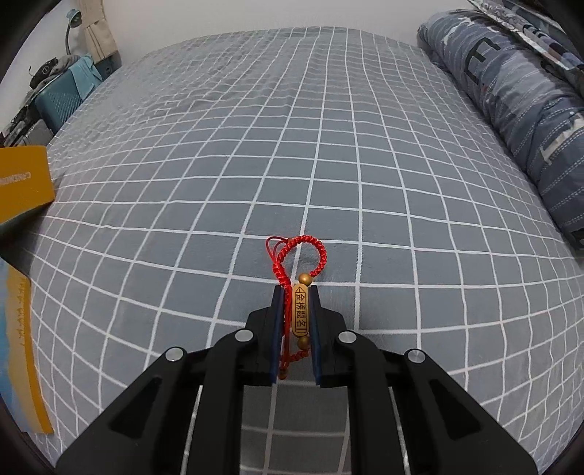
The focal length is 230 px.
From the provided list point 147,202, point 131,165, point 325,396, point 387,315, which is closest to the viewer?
point 325,396

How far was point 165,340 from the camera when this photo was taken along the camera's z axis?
13.5cm

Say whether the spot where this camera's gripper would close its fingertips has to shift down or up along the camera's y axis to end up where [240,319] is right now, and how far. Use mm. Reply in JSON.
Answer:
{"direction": "down", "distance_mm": 21}

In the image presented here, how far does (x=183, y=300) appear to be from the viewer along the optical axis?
154 mm

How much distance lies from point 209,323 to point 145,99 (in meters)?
0.613

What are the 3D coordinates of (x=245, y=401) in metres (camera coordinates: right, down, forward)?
(-0.035, 0.107, 0.116)

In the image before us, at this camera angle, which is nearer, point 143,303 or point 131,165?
point 143,303

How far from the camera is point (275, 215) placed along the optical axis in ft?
0.653

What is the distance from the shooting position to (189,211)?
0.203 meters

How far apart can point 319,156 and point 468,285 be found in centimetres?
21.0

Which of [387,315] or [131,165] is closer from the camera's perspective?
[387,315]

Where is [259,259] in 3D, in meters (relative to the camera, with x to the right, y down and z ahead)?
(-0.031, 0.017, 0.174)

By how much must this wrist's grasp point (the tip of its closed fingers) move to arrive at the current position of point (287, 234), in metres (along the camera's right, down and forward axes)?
(-0.011, -0.040, 0.059)

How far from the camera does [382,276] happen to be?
167 mm

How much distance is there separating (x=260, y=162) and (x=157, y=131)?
9.13 inches

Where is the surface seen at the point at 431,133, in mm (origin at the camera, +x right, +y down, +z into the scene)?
(223, -176, 301)

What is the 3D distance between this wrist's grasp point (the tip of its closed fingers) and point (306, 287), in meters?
0.018

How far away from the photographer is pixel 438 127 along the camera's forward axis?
31.5 centimetres

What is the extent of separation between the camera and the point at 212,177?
230mm

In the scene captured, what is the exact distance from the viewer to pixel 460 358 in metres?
0.124

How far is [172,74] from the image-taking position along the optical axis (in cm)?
48.2

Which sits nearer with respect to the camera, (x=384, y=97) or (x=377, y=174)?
(x=377, y=174)

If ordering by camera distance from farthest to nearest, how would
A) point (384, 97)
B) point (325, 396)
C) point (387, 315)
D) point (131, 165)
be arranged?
point (384, 97)
point (131, 165)
point (387, 315)
point (325, 396)

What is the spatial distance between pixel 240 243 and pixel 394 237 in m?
0.133

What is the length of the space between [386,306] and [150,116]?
51.8 cm

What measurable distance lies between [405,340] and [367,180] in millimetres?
163

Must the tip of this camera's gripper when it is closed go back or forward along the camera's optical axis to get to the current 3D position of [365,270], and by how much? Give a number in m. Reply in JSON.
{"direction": "forward", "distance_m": 0.041}
